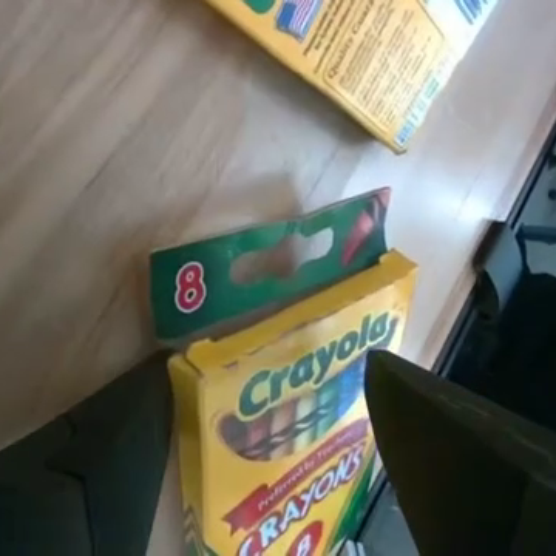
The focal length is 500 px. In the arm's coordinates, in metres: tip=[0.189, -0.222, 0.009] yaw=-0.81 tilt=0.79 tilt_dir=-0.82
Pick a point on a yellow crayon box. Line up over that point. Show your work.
Yellow crayon box: pixel (277, 442)
Spot straight below the gripper: (276, 370)
Gap right in the image: about -0.003 m
Gap up in the image: about -0.015 m
Image right, in the arm's axes = (cos(yaw), sin(yaw)) = (cos(-0.81), sin(-0.81)) = (0.689, -0.724)
Image up, in the arm's axes = (-sin(yaw), cos(yaw)) = (0.724, 0.689)
Move = gap right * image right + gap up * image up = -0.003 * (0.689, -0.724) + (-0.015) * (0.724, 0.689) = (-0.013, -0.008) m
Goal = tip + move = (0.189, -0.222) + (-0.013, -0.008) = (0.176, -0.230) m
Distance to move = sqrt((-0.013)^2 + (-0.008)^2) = 0.015 m
Lined up before the move (within 0.02 m)? 0.015 < 0.02, so yes
